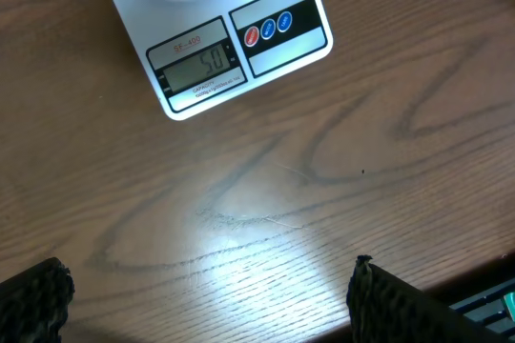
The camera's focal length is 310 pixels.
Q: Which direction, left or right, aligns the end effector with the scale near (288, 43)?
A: Right.
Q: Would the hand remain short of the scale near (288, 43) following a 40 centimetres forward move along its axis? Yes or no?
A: No.
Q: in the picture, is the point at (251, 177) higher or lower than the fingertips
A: Higher.
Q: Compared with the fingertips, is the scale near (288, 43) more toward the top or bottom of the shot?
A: Top.
